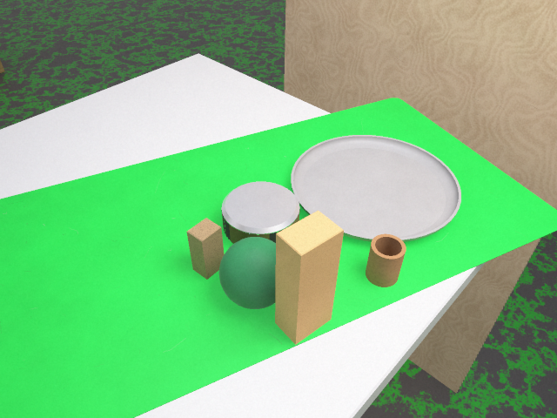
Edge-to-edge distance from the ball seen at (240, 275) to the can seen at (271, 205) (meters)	0.02 metres
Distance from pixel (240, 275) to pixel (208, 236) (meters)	0.06 metres
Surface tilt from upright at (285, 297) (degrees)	0°
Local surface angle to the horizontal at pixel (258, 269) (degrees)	36°
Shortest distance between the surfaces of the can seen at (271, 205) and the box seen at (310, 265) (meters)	0.07 metres
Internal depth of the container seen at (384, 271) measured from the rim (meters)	0.03 metres
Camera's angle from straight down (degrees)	48°
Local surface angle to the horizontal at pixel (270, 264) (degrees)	36°
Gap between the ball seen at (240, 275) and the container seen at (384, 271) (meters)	0.08 metres
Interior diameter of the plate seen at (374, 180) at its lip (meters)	0.20 metres
